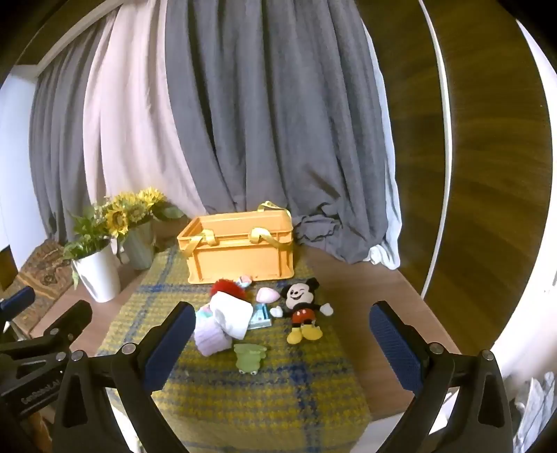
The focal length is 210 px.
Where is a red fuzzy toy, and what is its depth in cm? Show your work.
Pixel: (223, 285)
Edge pixels: (211, 287), (244, 290)
Apparent size = √((244 − 211)² + (290 − 287)²) = 33 px
True size ≈ 6.9 cm
Distance from the camera = focal length × true size ÷ apparent size = 210 × 6.9 ÷ 33 = 43.9 cm
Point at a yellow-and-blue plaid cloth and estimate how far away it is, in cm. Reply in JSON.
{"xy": [304, 401], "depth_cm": 24.8}
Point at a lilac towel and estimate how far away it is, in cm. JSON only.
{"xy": [209, 337], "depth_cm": 33.0}
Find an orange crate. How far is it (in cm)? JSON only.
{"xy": [230, 246], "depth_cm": 50.5}
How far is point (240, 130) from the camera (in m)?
0.641
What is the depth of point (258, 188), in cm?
68.3
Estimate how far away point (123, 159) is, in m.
0.601
